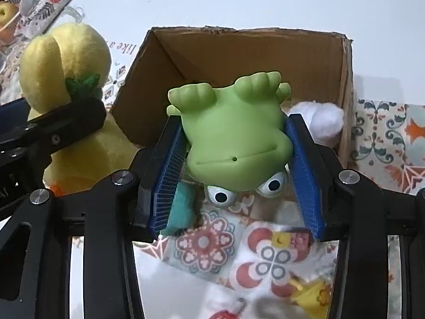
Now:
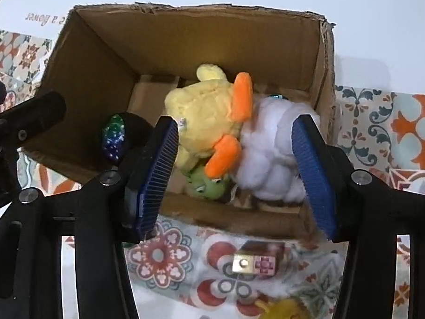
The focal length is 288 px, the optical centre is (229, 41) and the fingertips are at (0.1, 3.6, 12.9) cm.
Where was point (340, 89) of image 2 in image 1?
[362, 102]
